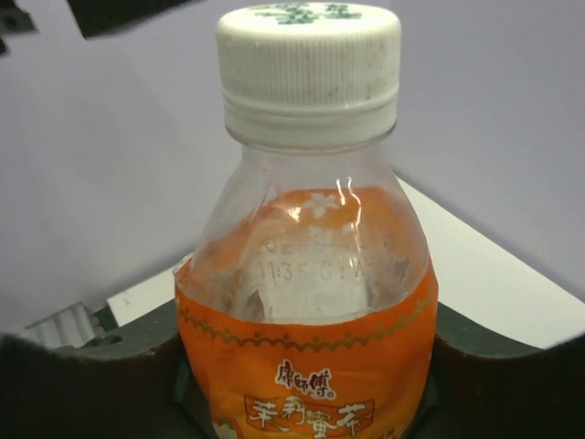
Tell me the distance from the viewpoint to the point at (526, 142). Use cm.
about 66.3 centimeters

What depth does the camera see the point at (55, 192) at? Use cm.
about 60.4 centimeters

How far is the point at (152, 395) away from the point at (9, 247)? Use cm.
about 67.5 centimeters

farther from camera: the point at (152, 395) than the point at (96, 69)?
no

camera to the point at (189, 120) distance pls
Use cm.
about 66.4 centimeters

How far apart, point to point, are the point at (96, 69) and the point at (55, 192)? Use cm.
about 19.3 centimeters

